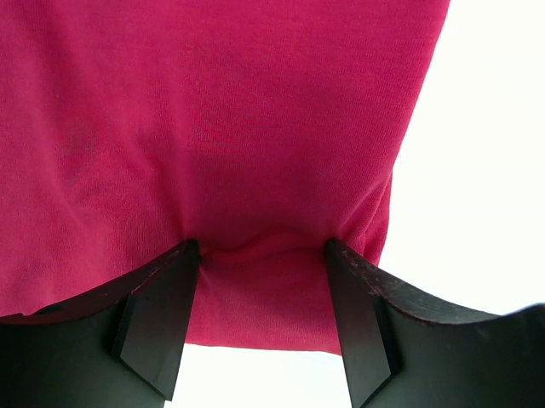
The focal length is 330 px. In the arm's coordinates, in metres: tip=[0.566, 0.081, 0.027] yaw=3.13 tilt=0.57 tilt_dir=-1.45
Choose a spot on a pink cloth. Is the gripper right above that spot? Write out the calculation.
Pink cloth: pixel (239, 127)
Spot straight below the gripper: (261, 244)
Error right in the image ≈ -0.006 m
Error up in the image ≈ 0.053 m
Image right, in the arm's axes = (cos(yaw), sin(yaw)) = (cos(3.13), sin(3.13)) = (-1.000, 0.012)
Image up, in the arm's axes = (-sin(yaw), cos(yaw)) = (-0.012, -1.000)
Move = error right × image right + error up × image up = -0.006 × (-1.000, 0.012) + 0.053 × (-0.012, -1.000) = (0.005, -0.053) m
New position = tip + move = (0.566, 0.081) + (0.005, -0.053) = (0.571, 0.028) m
Distance to move = √(0.005² + (-0.053)²) = 0.053 m
Lined up (within 0.02 m)? 0.053 ≥ 0.02, so no
